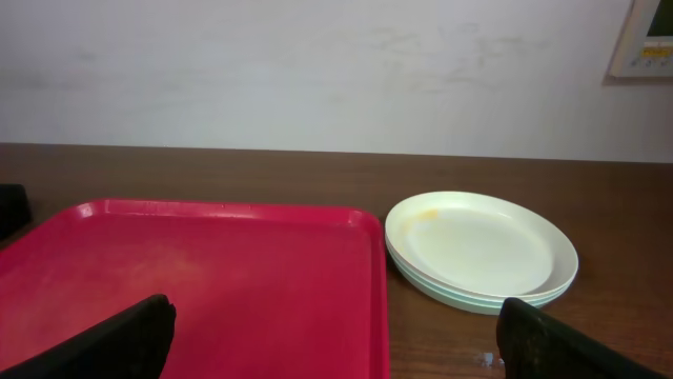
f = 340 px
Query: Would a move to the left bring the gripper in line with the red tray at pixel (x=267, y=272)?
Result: Yes
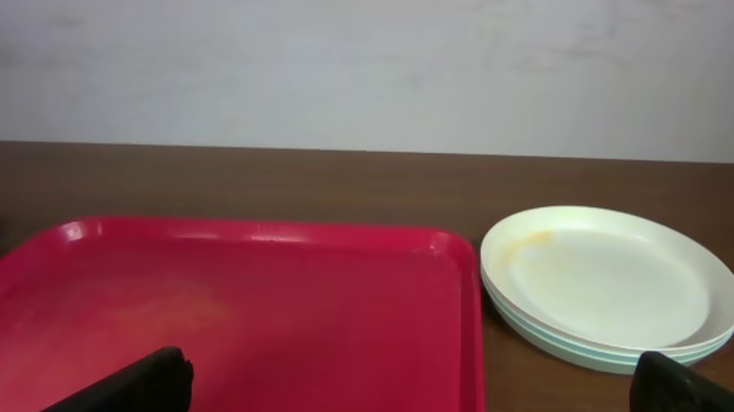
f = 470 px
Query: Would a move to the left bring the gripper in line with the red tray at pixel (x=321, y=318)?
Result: Yes
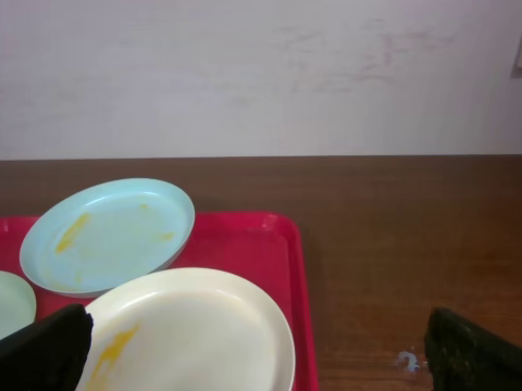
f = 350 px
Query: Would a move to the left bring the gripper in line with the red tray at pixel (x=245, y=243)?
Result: Yes
